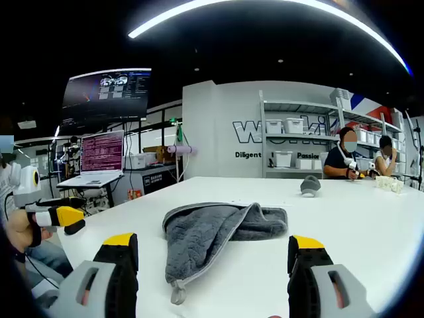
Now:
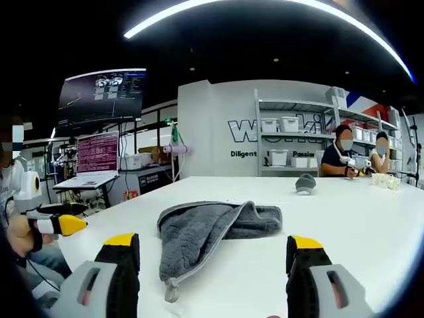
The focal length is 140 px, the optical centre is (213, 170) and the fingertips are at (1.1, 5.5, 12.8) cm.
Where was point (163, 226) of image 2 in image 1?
[169, 227]
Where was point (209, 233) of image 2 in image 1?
[216, 235]
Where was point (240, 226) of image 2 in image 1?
[246, 228]
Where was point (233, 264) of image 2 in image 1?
[239, 265]
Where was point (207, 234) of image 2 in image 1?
[214, 236]
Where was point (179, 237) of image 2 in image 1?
[186, 238]
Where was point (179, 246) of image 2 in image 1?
[186, 247]
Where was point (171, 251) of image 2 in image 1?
[177, 253]
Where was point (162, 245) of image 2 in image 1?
[168, 246]
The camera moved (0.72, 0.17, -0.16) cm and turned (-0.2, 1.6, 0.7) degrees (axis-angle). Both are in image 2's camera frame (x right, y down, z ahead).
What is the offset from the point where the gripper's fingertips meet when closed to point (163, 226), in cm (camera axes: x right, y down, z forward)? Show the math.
Match in image 1: (169, 227)
Lens distortion: small
Without the rotation = (169, 227) rotated by (0.2, -1.6, -0.7) degrees = (165, 228)
Shift in x = 165 - 163 = 2 px, too small to triangulate
Depth: about 33.0 cm
Right of the camera: about -12.9 cm
Down from the camera: about 14.7 cm
Offset = (right, down, depth) - fingertips = (-12.9, 14.7, 33.0) - (1.1, 5.5, 12.8) = (-14.0, 9.2, 20.2) cm
Between the fingers? no
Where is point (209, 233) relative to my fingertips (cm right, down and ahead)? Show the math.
Match in image 1: (216, 235)
Lens distortion: small
Without the rotation = (216, 235) rotated by (0.2, -1.6, -0.7) degrees = (213, 234)
Shift in x = 213 - 209 = 4 px, too small to triangulate
Depth: about 27.2 cm
Right of the camera: about -0.7 cm
Down from the camera: about 13.1 cm
Offset = (right, down, depth) - fingertips = (-0.7, 13.1, 27.2) - (1.1, 5.5, 12.8) = (-1.8, 7.6, 14.4) cm
Between the fingers? no
